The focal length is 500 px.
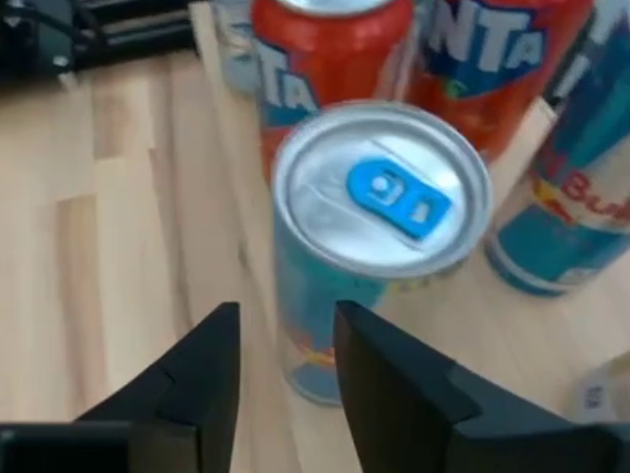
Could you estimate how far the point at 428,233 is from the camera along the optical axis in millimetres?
117

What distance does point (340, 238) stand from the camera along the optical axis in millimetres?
115

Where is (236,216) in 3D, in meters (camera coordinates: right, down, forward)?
(-0.053, -0.013, 0.328)

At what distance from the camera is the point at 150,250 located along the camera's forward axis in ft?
1.024

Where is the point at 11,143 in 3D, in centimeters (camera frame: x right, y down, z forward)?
(-23.3, -7.2, 35.2)

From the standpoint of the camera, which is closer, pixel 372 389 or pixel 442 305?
pixel 372 389

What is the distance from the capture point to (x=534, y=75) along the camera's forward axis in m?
0.235

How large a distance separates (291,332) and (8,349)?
0.208m

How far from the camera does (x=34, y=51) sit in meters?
0.369

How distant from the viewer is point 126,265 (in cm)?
30.5

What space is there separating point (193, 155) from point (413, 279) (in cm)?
27.2

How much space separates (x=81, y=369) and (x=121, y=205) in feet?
0.373

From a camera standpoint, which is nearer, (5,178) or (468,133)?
(468,133)

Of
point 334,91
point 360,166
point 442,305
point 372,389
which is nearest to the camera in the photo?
point 372,389

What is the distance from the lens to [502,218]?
0.246 metres

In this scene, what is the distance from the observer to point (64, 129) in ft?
1.182

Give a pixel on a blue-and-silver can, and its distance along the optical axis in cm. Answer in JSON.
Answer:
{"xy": [373, 247], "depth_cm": 11.5}

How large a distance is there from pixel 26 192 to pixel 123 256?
0.314 feet
